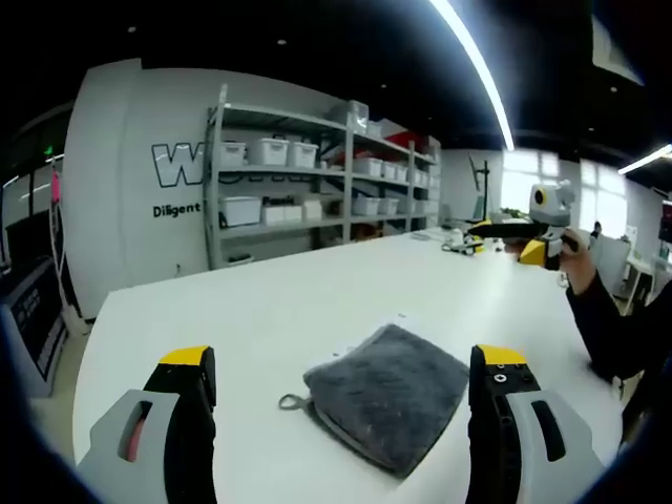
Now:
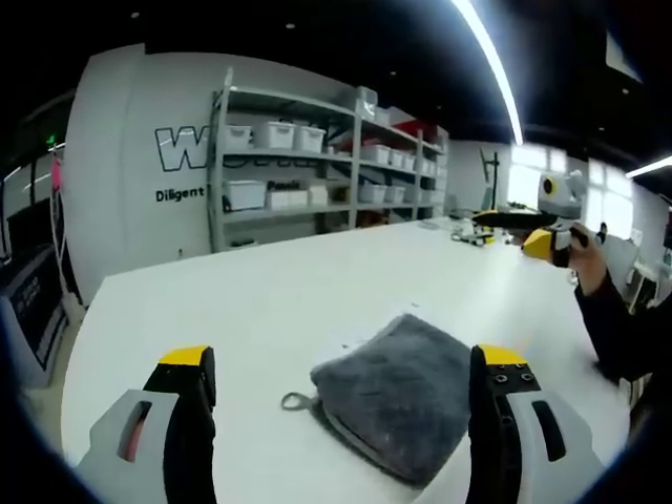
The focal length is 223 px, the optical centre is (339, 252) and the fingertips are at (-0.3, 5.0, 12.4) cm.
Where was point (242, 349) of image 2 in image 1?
[241, 357]
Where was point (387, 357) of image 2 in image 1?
[371, 362]
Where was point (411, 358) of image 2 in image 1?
[393, 363]
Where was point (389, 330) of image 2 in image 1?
[373, 338]
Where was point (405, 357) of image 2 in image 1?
[388, 362]
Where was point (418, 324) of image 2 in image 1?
[400, 333]
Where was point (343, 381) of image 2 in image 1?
[332, 382]
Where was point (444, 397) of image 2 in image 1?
[423, 396]
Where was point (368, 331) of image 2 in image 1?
[355, 340]
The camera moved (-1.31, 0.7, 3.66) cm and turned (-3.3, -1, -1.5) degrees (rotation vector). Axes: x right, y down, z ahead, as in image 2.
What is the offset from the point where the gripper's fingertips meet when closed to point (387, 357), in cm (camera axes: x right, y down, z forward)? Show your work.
In image 1: (371, 362)
Lens distortion: too large to triangulate
Estimated depth ≈ 23.1 cm
Right of the camera ≈ 5.5 cm
Down from the camera ≈ 12.0 cm
Offset = (right, down, depth) - fingertips = (5.5, 12.0, 23.1) - (-0.3, 5.0, 12.4) = (5.8, 7.0, 10.7) cm
Between the fingers? no
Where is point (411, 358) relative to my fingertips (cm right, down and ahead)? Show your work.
In image 1: (393, 363)
Lens distortion: too large to triangulate
Estimated depth ≈ 22.8 cm
Right of the camera ≈ 8.2 cm
Down from the camera ≈ 12.3 cm
Offset = (right, down, depth) - fingertips = (8.2, 12.3, 22.8) - (-0.3, 5.0, 12.4) = (8.5, 7.3, 10.4) cm
Between the fingers? no
